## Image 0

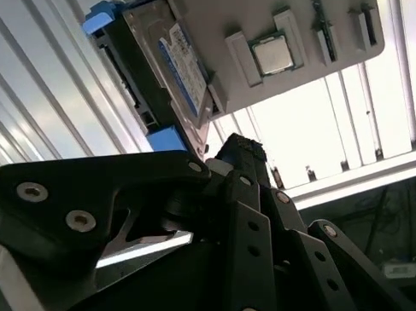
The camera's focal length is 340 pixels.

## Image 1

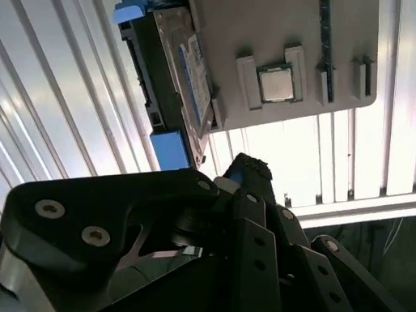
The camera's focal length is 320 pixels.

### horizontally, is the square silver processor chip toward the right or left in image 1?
Right.

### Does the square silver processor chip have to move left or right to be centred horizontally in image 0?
Left.

